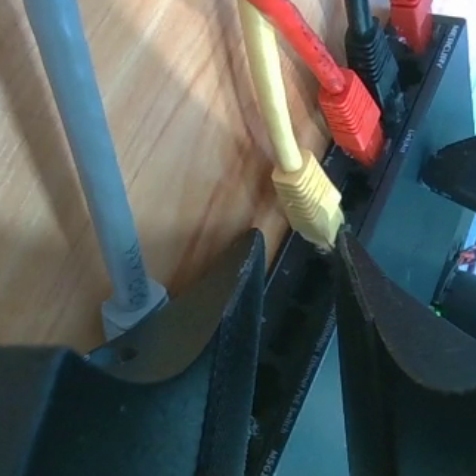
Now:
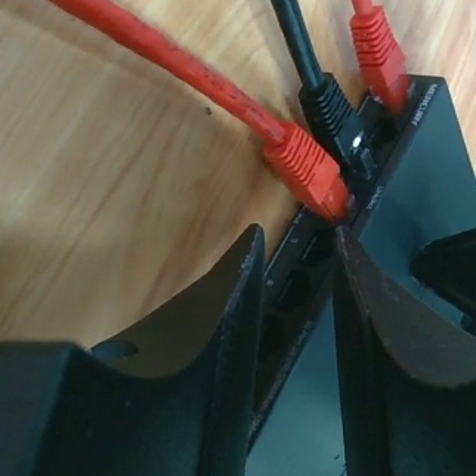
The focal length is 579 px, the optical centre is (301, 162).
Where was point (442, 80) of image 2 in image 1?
[463, 22]
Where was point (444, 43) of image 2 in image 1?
out of view
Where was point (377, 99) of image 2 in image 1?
[402, 39]
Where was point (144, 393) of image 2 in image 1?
on the gripper
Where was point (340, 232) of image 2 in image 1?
on the gripper
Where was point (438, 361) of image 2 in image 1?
on the gripper
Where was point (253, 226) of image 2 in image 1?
on the gripper
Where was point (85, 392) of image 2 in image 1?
on the gripper
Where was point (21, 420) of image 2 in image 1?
on the gripper
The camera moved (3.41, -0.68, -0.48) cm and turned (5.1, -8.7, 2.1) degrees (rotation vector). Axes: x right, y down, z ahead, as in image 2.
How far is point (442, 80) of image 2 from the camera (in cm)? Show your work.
Match in image 1: (463, 22)
Lens distortion: small
Corrected for the turn = (463, 22) rotated by (-5.1, 8.7, -2.1) degrees = (554, 62)
Disparity in x = 554 - 442 = 112 px
Pixels from centre = 554 - 301 = 253 px
Depth = (focal length × move right - pixels from centre × move ahead) / disparity = (579 × 3.41 - 253 × (-0.48)) / 112 = (1974.39 - (-121.44)) / 112 = 2095.83 / 112 = 18.7 cm
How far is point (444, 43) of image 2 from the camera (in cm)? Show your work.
Match in image 1: out of view, so can't triangulate
Depth by eye ≈ 24.3 cm
